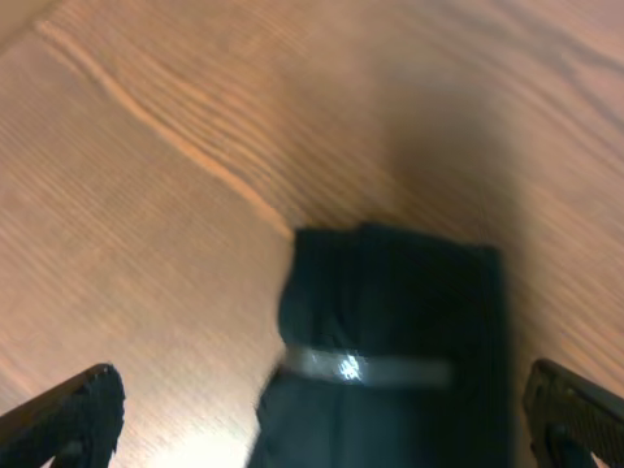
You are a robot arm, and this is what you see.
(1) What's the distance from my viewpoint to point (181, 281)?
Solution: That's 27.3 centimetres.
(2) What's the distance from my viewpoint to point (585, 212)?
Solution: That's 30.3 centimetres.
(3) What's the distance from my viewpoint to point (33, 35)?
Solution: That's 31.7 centimetres.
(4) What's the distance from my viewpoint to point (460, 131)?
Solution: That's 31.5 centimetres.
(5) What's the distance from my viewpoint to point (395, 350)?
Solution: That's 22.8 centimetres.
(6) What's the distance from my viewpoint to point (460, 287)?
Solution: That's 24.8 centimetres.
